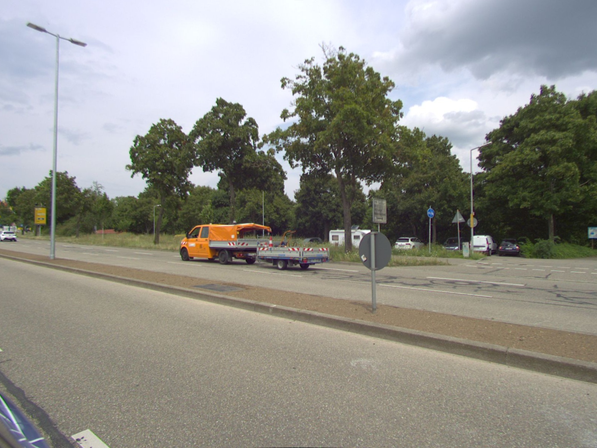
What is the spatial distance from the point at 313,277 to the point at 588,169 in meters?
30.4

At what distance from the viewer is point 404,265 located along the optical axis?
18.8 m

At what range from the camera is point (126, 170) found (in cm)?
3747

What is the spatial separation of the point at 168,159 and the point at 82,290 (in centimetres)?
2611

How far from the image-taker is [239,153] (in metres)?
29.0

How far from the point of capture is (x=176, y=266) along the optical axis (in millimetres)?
17424

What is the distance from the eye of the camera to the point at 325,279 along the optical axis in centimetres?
1256

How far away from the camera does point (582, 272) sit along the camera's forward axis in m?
15.7

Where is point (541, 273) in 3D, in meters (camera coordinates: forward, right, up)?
(15.62, 10.24, -2.03)

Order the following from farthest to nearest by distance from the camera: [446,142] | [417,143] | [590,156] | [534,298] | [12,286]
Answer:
[446,142] > [590,156] > [417,143] > [12,286] > [534,298]

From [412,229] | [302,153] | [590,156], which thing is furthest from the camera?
[412,229]

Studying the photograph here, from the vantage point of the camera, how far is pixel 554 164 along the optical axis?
97.1ft

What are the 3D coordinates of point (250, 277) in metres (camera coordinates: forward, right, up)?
(12.47, -1.61, -1.75)

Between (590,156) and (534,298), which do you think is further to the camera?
(590,156)

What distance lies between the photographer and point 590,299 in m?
8.47

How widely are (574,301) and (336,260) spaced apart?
759 cm

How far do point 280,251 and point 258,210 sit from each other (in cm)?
4354

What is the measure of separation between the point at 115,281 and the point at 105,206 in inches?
1612

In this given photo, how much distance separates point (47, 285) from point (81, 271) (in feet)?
6.99

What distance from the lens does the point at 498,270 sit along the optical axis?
54.6 ft

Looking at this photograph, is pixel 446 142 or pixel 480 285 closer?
pixel 480 285

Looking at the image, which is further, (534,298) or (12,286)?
(12,286)

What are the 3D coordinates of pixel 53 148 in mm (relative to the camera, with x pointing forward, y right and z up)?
(16998, -11122, 3332)
